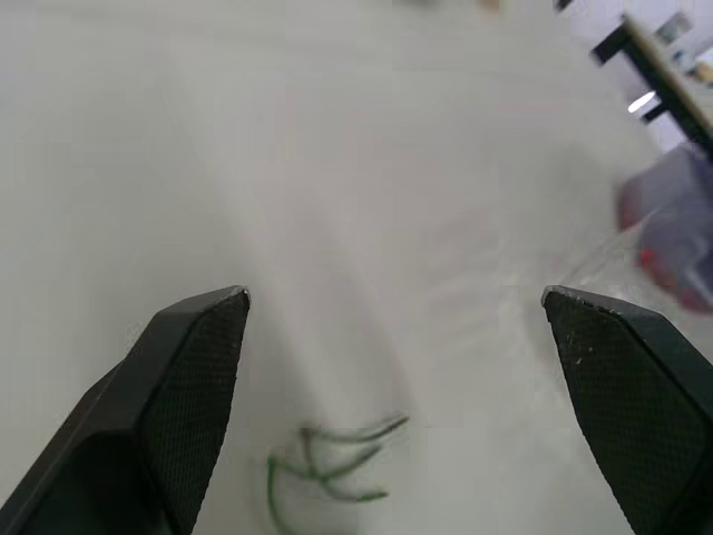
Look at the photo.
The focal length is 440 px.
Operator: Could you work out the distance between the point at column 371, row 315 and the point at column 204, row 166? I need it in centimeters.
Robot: around 10.2 cm
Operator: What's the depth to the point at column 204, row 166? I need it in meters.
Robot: around 0.195 m
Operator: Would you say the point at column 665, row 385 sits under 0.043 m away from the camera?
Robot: no
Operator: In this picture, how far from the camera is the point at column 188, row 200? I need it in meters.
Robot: around 0.182 m
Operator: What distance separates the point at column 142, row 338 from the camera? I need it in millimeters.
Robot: around 69 mm
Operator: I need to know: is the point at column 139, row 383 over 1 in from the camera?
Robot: yes
